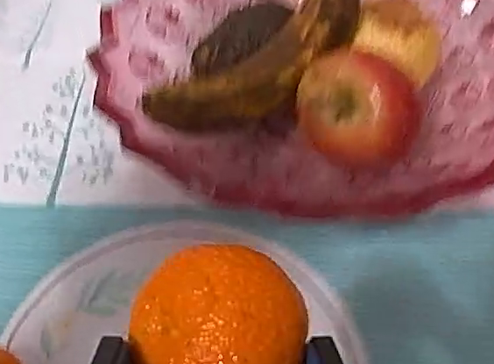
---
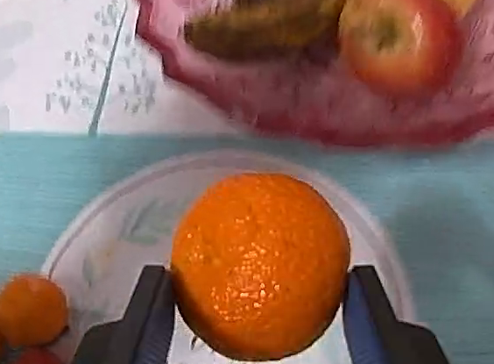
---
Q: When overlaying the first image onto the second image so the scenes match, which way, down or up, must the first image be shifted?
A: up
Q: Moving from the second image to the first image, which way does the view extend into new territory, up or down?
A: up
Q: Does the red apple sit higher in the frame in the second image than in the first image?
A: yes
